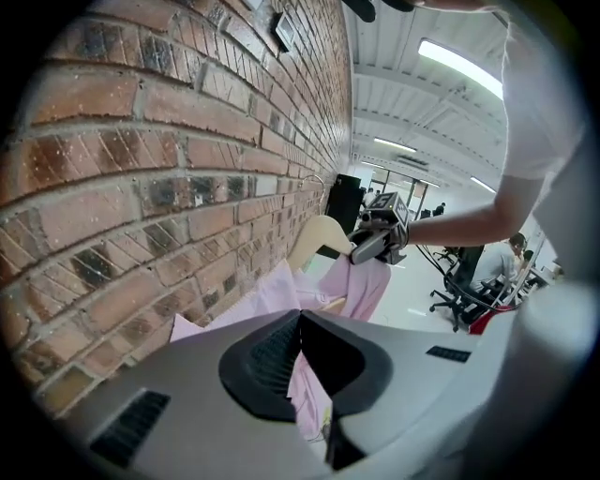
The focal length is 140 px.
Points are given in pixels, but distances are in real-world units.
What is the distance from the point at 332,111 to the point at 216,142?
3.355 feet

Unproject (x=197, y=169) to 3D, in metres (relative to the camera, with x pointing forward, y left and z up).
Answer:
(0.179, 0.163, 0.109)

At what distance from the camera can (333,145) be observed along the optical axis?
3.740ft

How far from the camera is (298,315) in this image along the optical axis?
98 millimetres

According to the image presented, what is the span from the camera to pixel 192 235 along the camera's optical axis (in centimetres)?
21.0

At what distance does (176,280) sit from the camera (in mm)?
193

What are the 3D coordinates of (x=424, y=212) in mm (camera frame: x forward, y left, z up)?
(5090, -5518, 1180)

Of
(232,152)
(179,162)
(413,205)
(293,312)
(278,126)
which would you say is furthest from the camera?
(413,205)

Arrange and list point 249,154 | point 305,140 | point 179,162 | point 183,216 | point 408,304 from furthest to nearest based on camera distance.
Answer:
1. point 408,304
2. point 305,140
3. point 249,154
4. point 183,216
5. point 179,162

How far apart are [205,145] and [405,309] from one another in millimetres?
2593

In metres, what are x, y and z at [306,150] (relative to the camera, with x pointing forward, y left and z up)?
(0.577, -0.023, 0.399)

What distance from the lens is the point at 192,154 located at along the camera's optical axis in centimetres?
16.0

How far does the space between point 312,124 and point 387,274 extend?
677mm

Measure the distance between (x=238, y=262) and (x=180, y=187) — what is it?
24.6cm

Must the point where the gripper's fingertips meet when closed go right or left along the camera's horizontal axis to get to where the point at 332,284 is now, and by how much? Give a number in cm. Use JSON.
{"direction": "right", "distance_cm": 5.2}

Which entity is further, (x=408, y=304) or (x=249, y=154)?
(x=408, y=304)

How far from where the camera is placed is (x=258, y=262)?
0.478 m

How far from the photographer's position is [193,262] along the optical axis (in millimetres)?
224

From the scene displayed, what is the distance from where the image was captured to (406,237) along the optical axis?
281 millimetres

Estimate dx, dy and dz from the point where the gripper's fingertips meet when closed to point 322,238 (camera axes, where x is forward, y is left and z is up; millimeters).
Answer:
(110, -25, 53)

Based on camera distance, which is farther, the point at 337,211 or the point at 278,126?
the point at 337,211

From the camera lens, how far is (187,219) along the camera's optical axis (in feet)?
0.630

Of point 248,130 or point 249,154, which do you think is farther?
point 249,154

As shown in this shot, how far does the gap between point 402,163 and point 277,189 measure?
22.204 ft

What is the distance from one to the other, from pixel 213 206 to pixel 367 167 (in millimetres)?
7253

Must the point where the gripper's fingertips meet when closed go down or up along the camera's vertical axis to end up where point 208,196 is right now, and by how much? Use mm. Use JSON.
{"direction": "up", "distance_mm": 129}

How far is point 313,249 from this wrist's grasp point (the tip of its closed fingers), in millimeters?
109
